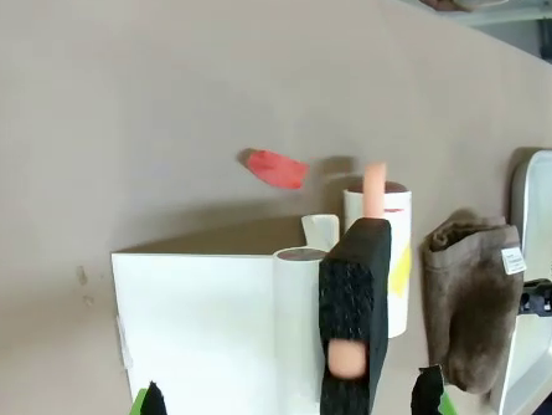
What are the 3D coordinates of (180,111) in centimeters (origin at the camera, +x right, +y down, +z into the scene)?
(-5.0, -5.2, 23.4)

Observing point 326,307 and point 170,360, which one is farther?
point 170,360

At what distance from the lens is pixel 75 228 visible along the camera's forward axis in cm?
20.5

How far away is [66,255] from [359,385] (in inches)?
5.85

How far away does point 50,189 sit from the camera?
0.644 feet

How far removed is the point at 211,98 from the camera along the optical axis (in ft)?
0.798

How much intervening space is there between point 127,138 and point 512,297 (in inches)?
13.39

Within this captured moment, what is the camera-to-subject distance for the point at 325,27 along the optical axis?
0.287 m

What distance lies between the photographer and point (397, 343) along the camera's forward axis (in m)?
0.369

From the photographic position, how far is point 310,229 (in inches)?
11.26

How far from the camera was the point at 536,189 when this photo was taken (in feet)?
1.712

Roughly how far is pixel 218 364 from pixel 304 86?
0.576 ft

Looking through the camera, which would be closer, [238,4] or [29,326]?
[29,326]

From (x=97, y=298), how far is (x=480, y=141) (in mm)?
380

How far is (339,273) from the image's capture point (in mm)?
161

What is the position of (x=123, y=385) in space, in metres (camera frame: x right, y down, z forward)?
(-0.084, 0.098, 0.226)

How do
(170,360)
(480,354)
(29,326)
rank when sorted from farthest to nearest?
1. (480,354)
2. (170,360)
3. (29,326)

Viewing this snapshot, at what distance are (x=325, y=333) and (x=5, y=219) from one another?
0.153 m

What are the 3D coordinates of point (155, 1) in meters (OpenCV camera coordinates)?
(-0.062, -0.110, 0.217)

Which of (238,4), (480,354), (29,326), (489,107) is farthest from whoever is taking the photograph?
(489,107)

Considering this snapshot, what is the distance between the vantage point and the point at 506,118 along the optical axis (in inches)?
17.89

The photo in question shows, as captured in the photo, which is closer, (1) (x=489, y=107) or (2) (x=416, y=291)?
(2) (x=416, y=291)

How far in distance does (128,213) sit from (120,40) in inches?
3.50
